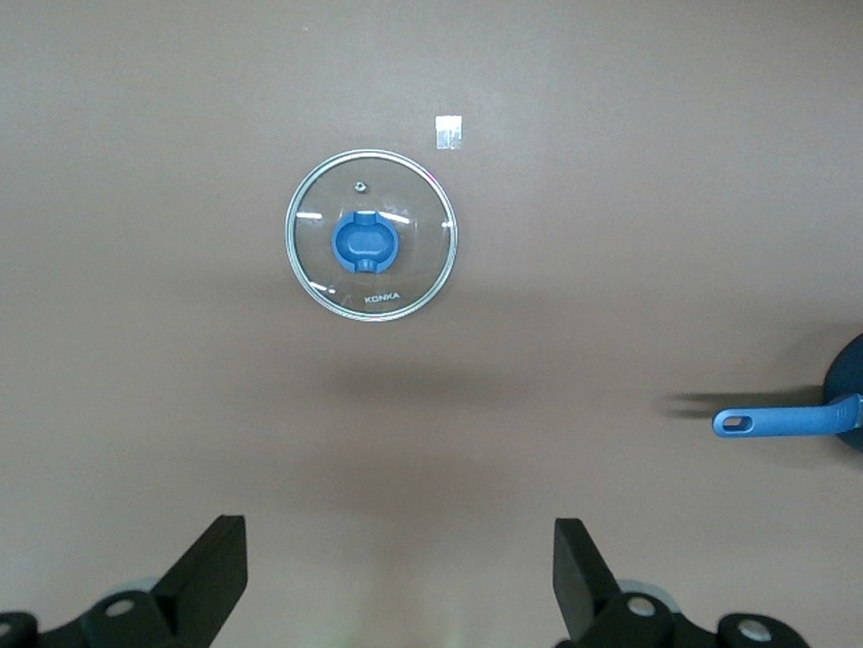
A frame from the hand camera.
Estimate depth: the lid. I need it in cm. 47.6 centimeters
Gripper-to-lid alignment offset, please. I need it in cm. left by 4.9 centimeters, up by 12.0 centimeters
